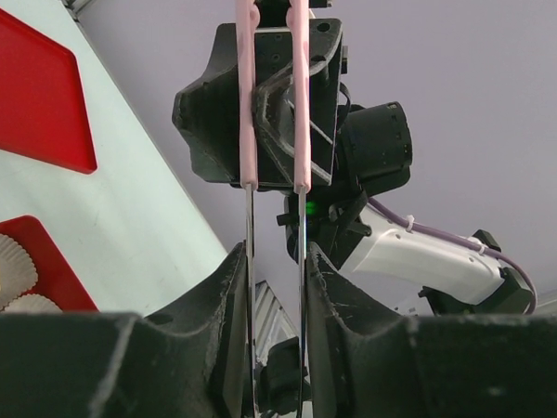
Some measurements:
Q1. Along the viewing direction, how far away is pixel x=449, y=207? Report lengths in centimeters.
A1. Roughly 73.1 centimeters.

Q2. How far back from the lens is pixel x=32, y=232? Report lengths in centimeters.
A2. Roughly 36.0 centimeters.

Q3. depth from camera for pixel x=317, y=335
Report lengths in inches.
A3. Roughly 3.4 inches.

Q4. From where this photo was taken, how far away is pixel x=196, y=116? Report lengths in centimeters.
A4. Roughly 15.1 centimeters.

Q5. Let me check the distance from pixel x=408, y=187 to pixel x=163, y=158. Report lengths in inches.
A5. Roughly 19.8 inches.

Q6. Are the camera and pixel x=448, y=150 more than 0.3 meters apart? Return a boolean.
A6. True

